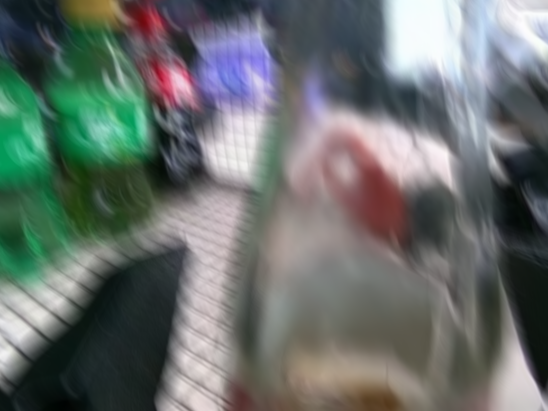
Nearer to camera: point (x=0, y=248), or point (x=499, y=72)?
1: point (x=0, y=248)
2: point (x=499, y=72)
2: point (x=499, y=72)

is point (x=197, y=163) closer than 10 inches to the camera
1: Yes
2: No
2: No

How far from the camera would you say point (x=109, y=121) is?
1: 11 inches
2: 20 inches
1: 11 inches

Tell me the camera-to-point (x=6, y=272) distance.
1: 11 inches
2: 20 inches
1: 11 inches

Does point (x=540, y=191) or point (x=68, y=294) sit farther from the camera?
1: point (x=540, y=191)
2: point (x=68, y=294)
2: point (x=68, y=294)

